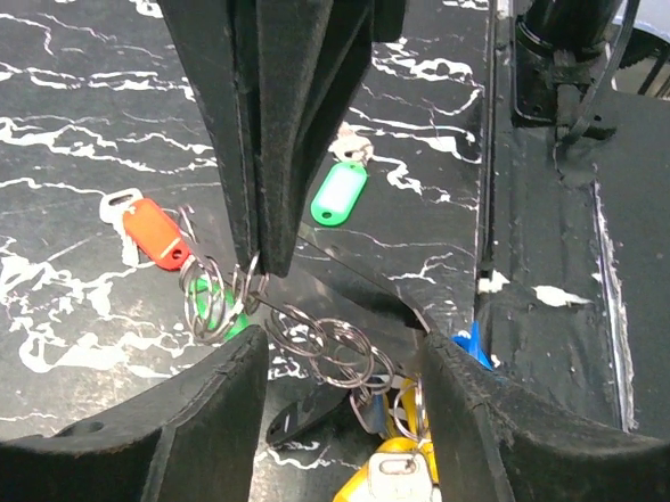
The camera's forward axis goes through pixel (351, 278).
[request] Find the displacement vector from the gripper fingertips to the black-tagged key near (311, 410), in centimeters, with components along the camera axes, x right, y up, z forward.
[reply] (-1.5, -4.1, 6.9)
